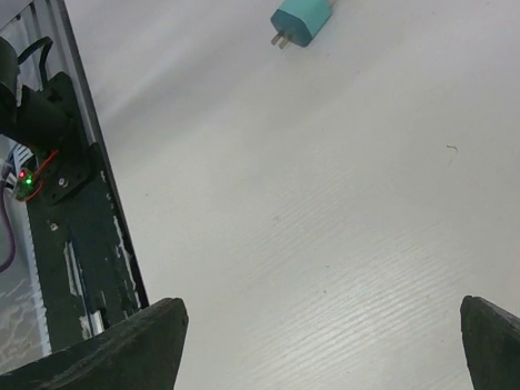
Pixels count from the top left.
Query: How far does the teal plug near column 302, row 13 sit from the gripper fingertips?
[A] 39 cm
[B] 67 cm
Result: A
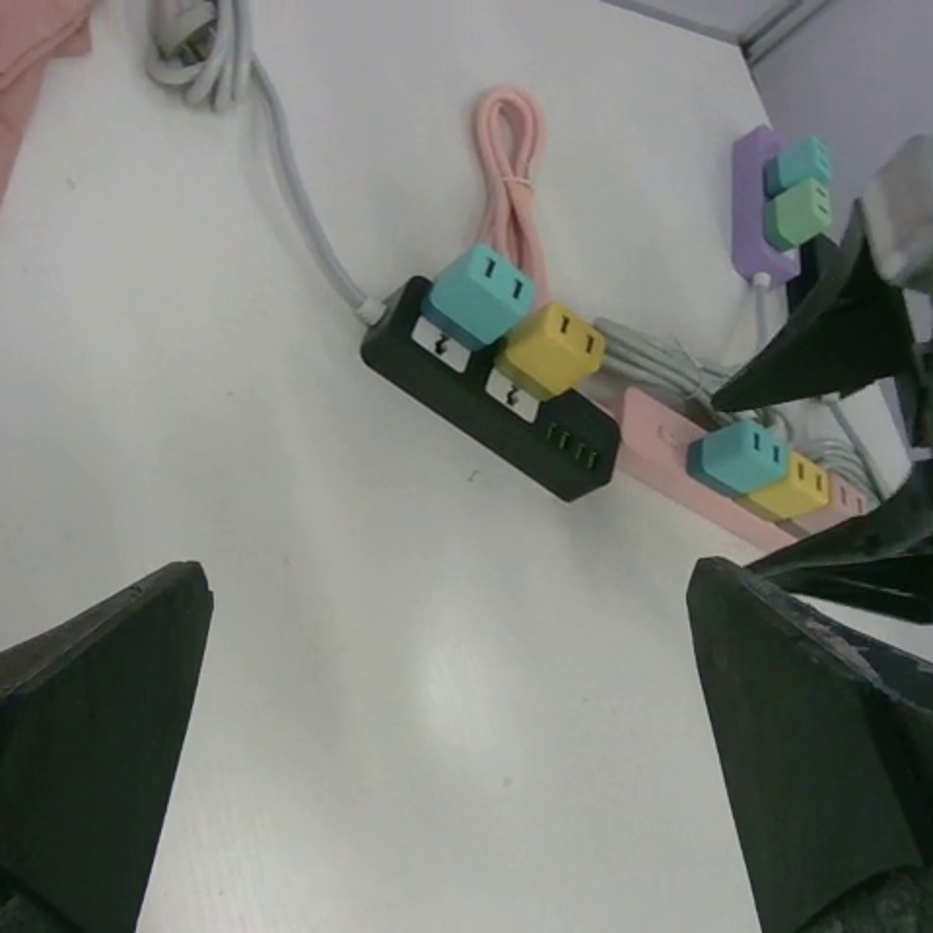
Query: How far does the yellow plug near column 551, row 358 sit from the gripper fingertips?
[A] 30 cm
[B] 49 cm
[C] 81 cm
Result: A
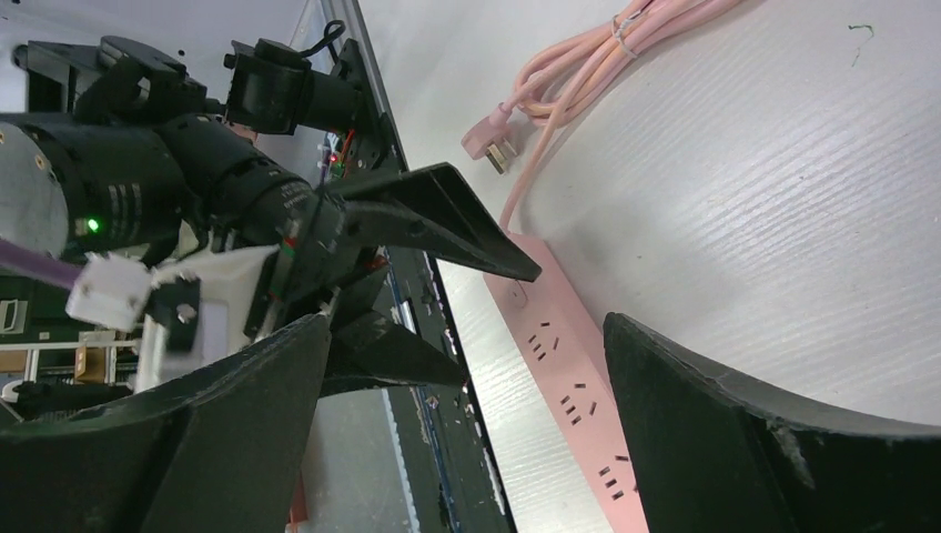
Query: How far does the pink power strip near column 557, row 333 sit from the gripper fingertips?
[A] 14 cm
[B] 30 cm
[C] 7 cm
Result: A
